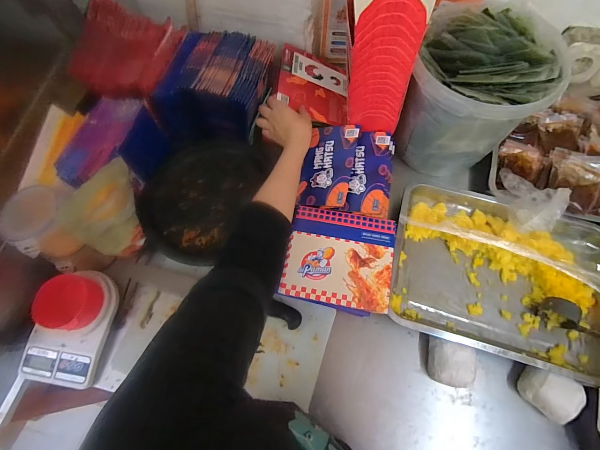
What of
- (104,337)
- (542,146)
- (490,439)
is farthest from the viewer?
(542,146)

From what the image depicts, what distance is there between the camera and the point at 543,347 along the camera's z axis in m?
0.54

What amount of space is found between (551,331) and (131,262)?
81.5 centimetres

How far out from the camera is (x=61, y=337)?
54.3 cm

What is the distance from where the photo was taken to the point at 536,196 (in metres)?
0.53

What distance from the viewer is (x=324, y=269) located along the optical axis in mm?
498

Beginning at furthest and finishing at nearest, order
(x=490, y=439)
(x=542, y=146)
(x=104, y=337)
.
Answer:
(x=542, y=146)
(x=104, y=337)
(x=490, y=439)

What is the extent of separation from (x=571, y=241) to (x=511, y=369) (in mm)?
288

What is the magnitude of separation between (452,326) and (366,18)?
0.51 metres

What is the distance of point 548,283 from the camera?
22.18 inches

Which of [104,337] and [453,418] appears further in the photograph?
[104,337]

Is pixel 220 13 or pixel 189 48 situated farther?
pixel 220 13

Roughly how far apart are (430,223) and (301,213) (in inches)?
10.58

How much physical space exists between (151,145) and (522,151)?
76.7 cm

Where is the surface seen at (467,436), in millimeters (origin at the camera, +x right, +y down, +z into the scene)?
(275, 347, 488)

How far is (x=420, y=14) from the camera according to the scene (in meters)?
0.37

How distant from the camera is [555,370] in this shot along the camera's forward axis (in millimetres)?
477

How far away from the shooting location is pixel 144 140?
584mm

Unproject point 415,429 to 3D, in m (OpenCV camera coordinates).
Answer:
(0.189, 0.336, 0.489)

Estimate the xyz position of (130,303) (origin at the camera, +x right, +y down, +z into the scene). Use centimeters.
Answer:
(-33.8, 15.6, 59.2)

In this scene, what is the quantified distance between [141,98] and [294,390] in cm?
60.3

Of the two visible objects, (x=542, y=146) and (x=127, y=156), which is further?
(x=542, y=146)

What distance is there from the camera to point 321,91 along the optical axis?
0.65 m
